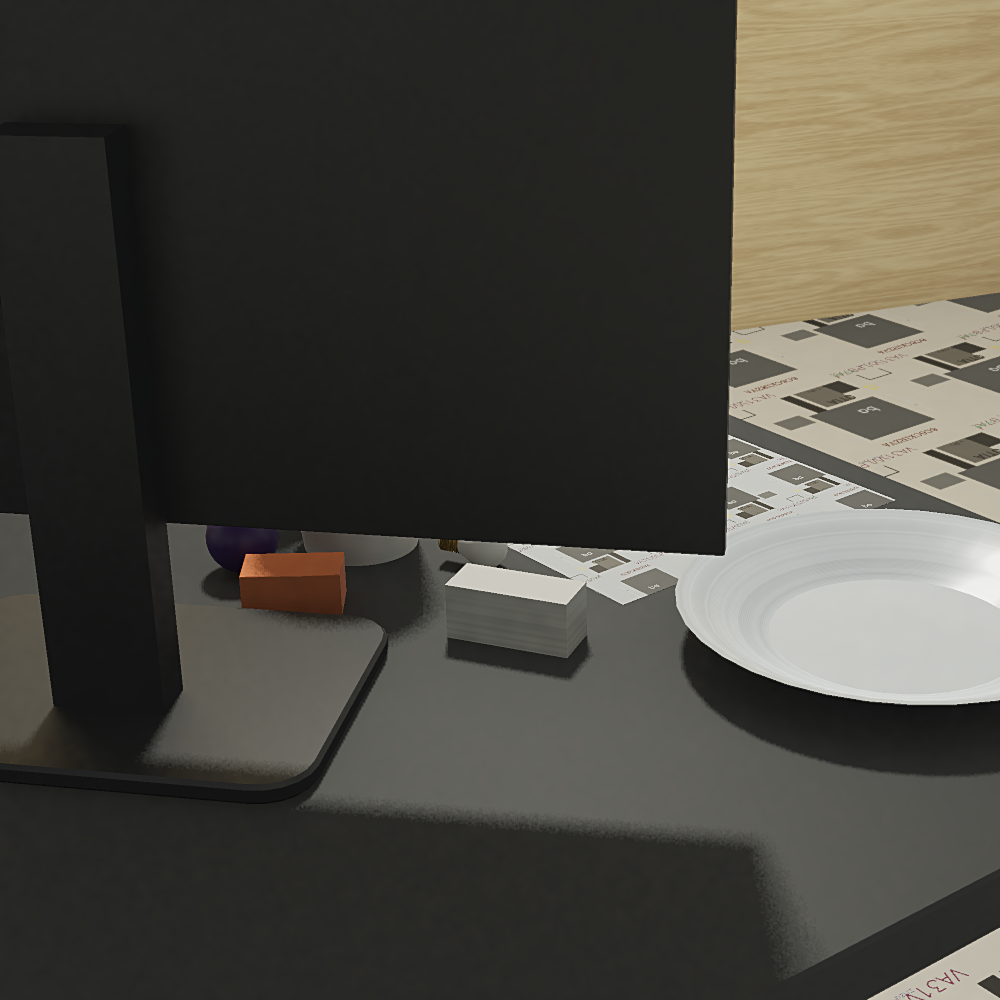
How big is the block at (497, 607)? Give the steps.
Actual size ≈ 7.1 cm
Endpoints: (446, 599), (586, 621)
Size in pixels = sqrt((586 - 446)^2 + (621 - 599)^2) = 142 px
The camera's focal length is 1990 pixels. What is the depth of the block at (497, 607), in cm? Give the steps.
Distance from the camera = focal length * actual size / size in pixels = 1990 * 7.1 / 142 = 99.5 cm
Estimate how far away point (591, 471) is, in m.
0.86
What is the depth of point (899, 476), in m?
3.13
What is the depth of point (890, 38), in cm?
370.6
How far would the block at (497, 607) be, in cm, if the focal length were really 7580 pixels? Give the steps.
Distance from the camera = focal length * actual size / size in pixels = 7580 * 7.1 / 142 = 379.0 cm
